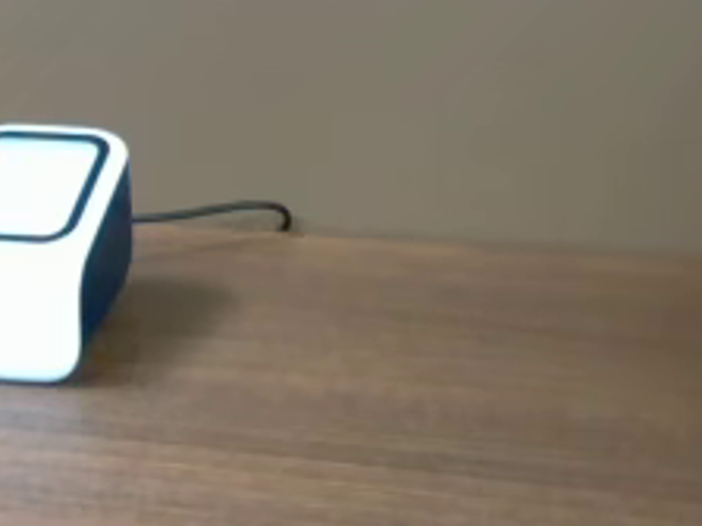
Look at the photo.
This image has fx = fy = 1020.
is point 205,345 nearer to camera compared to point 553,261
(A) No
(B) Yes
(B) Yes
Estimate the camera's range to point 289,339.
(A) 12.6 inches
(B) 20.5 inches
(B) 20.5 inches
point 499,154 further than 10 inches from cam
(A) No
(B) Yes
(B) Yes
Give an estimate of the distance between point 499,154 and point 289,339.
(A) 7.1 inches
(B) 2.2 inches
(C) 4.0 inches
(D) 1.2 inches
(A) 7.1 inches
